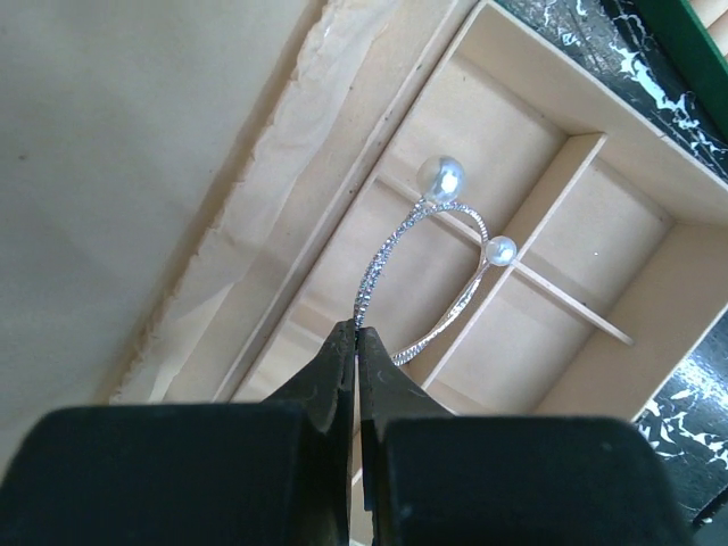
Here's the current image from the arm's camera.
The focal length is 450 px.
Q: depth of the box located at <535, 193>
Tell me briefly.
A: 22.6 centimeters from the camera.
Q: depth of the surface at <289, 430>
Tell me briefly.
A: 3.5 centimeters from the camera.
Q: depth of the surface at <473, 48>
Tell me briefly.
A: 19.5 centimeters from the camera.
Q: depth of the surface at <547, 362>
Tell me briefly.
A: 25.7 centimeters from the camera.
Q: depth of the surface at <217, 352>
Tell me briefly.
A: 18.4 centimeters from the camera.
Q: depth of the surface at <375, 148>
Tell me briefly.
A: 16.9 centimeters from the camera.
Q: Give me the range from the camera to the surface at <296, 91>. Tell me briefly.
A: Roughly 11.9 centimeters.
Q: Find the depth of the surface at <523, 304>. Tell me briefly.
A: I'd say 24.7 centimeters.
